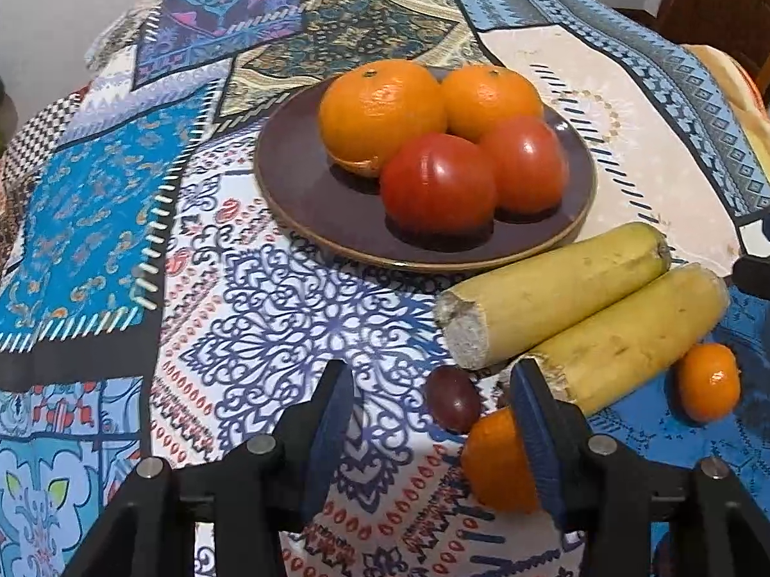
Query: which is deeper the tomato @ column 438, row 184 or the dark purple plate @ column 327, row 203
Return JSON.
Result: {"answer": "dark purple plate"}
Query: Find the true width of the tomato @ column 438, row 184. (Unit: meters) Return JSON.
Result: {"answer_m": 0.048}
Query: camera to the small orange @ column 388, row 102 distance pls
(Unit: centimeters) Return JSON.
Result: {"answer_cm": 17.2}
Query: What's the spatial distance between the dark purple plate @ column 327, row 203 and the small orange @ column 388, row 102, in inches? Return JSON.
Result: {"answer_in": 2.2}
